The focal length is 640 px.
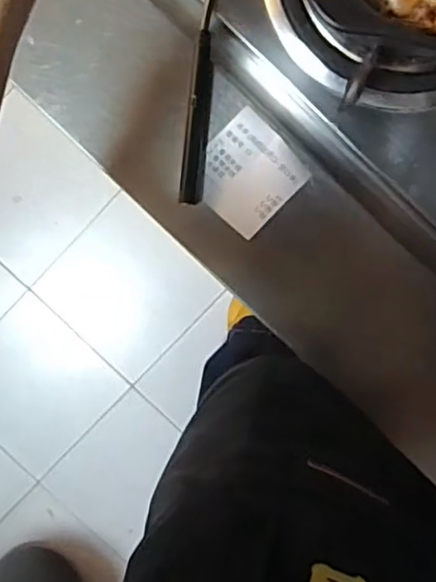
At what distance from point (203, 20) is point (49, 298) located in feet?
3.186

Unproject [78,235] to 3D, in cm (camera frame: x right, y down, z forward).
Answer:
(-28.9, -11.5, 131.9)

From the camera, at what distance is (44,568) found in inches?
53.61

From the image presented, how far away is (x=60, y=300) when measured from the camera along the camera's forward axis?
1358mm

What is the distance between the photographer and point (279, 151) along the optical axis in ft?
1.654

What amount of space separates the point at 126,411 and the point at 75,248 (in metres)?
0.355

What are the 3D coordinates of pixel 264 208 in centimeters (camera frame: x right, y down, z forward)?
(3.7, -6.6, 50.6)

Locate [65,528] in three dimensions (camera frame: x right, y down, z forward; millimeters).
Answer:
(-316, 489, 1375)

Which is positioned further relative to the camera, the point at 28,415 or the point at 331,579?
the point at 28,415

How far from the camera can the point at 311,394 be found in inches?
26.88

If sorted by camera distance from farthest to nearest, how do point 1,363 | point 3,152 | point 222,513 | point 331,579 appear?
point 1,363 > point 3,152 > point 222,513 > point 331,579

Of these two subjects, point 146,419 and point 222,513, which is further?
point 146,419

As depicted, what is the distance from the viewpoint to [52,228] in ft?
4.326

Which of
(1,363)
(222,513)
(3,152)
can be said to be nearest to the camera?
(222,513)

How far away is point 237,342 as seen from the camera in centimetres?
127.0

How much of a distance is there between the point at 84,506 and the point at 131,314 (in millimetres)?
409

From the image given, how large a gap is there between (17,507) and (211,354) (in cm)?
54.7

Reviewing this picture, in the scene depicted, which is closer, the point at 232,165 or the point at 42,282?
the point at 232,165

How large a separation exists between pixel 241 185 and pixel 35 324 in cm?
96.9

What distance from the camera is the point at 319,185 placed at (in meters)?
0.510

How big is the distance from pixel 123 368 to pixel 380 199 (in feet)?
3.079

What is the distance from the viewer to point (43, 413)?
1.410 metres

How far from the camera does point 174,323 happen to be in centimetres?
131.9
